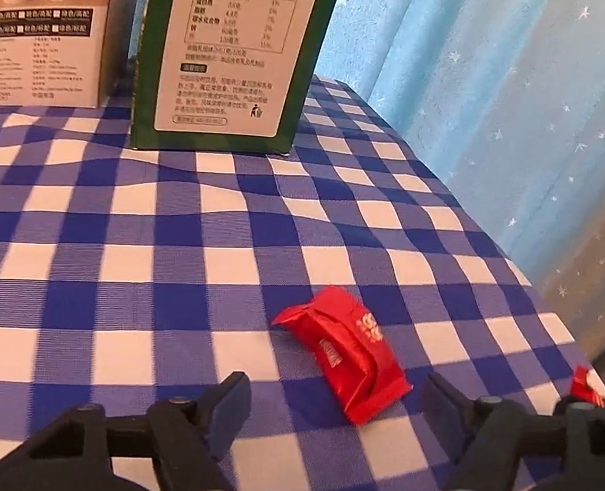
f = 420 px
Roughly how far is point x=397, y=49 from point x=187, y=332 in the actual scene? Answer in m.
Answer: Roughly 0.569 m.
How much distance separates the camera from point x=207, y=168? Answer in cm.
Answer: Roughly 29.3 cm.
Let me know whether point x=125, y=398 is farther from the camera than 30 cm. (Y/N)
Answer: N.
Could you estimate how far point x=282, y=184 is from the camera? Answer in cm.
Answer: Roughly 30.1 cm.
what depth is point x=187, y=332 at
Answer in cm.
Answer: Roughly 18.8 cm.
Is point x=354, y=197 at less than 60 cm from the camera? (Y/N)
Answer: Y.
